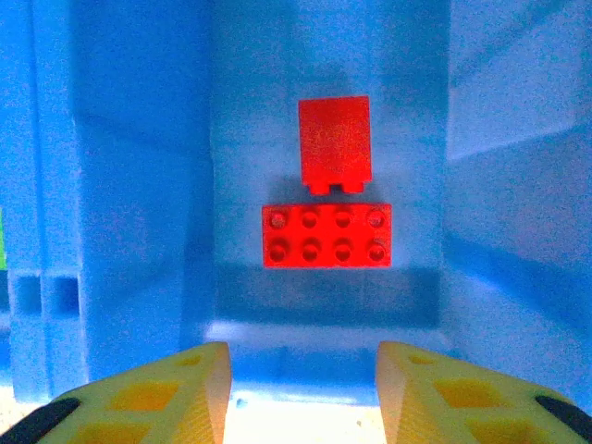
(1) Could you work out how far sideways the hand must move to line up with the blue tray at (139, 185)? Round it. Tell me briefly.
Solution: Roughly 0.06 metres left.
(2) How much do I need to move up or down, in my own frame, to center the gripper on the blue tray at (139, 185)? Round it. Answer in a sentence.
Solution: Jog 0.03 metres up.
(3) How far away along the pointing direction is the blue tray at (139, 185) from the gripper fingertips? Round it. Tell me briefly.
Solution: Close to 0.05 metres.
